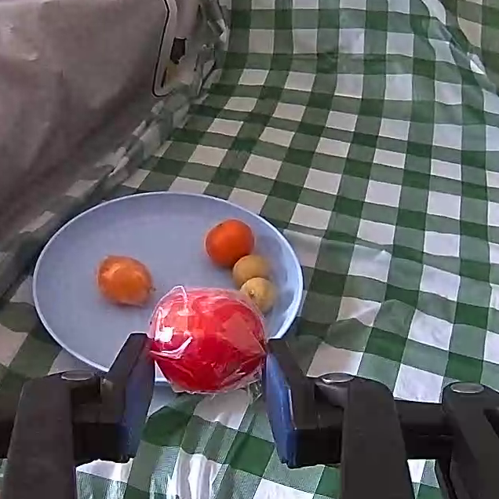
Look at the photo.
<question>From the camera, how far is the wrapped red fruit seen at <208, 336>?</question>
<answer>125 millimeters</answer>
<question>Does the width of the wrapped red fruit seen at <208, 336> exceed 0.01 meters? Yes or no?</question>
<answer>yes</answer>
